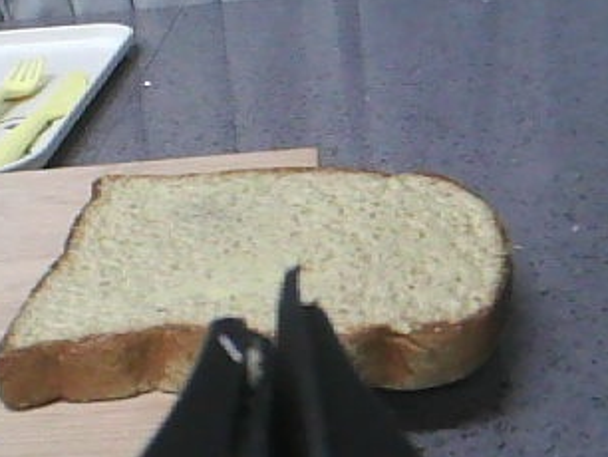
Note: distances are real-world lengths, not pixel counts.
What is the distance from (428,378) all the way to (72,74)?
40.3 cm

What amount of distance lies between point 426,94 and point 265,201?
21.7 centimetres

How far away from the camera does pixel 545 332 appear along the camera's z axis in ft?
1.020

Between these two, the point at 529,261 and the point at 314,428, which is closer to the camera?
the point at 314,428

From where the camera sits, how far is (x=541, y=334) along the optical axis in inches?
12.21

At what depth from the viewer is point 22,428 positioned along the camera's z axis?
26.5 cm

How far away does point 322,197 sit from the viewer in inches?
13.07

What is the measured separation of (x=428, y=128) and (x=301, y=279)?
213 mm

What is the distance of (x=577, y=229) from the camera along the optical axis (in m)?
0.369

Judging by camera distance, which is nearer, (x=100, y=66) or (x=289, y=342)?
(x=289, y=342)

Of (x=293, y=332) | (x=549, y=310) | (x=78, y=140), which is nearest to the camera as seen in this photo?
(x=293, y=332)

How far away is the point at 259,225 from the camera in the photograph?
318 millimetres

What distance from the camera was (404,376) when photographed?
26.4 centimetres

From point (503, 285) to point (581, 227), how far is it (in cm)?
10.3

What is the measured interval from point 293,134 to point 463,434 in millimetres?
241

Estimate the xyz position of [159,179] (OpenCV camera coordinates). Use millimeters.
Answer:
(-53, -18, 358)

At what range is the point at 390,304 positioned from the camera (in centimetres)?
27.0

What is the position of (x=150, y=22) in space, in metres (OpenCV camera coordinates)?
(-0.117, -0.155, 0.726)

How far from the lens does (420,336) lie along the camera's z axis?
260 millimetres

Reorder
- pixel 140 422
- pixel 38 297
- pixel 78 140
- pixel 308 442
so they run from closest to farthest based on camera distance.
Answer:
pixel 308 442 < pixel 140 422 < pixel 38 297 < pixel 78 140

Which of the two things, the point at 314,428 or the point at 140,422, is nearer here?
the point at 314,428

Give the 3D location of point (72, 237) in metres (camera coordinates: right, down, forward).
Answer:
(-0.077, 0.003, 0.323)

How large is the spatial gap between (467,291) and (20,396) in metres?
0.125
